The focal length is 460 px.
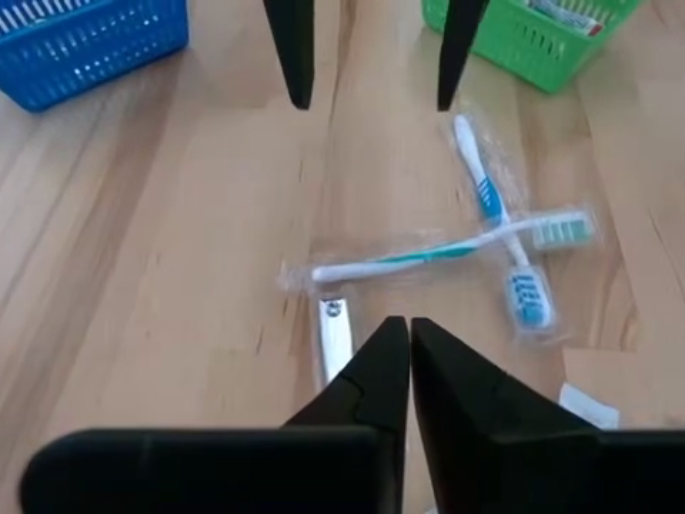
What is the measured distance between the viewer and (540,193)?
0.950ft

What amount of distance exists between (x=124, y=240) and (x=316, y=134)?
0.454 ft

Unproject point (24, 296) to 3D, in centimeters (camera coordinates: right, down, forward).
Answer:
(-17.3, 2.2, 26.0)

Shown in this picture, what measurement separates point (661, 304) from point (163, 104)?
0.35m

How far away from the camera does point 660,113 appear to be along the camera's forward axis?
12.83 inches

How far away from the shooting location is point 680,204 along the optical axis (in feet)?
0.93

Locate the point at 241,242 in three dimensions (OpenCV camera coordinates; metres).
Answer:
(-0.059, -0.009, 0.275)

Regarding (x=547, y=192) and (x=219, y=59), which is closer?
(x=547, y=192)

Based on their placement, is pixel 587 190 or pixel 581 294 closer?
pixel 581 294

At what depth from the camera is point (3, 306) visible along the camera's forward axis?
25.7cm

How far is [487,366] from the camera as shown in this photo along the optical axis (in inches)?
3.01

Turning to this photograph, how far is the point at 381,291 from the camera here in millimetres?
256

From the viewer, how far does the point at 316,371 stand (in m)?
0.23

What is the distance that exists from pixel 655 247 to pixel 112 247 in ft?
1.06

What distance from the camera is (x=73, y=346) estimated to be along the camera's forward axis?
0.24 meters

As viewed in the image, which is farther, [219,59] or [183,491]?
[219,59]

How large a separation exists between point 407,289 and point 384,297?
0.55 inches

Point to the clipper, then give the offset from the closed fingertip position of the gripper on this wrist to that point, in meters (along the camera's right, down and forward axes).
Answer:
(333, 334), offset (-0.021, 0.019, 0.125)
